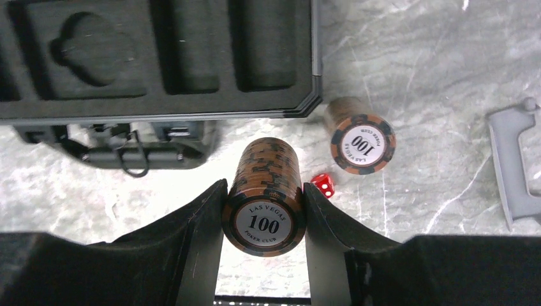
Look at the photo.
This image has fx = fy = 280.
Question: Tell which is farther away: the spot at 9,154 or the spot at 520,204.
Answer: The spot at 9,154

Question: Report the depth value at the spot at 500,64. [cm]
Answer: 21cm

Question: How far is it from the spot at 520,204 over to the spot at 9,154 (cm)?
Answer: 50cm

Question: Could you work out the distance between the spot at 21,127 and the spot at 241,195 (cm)?
Answer: 21cm

Question: Figure out whether the spot at 264,246 or the spot at 21,127 is nearer the camera.
Answer: The spot at 264,246

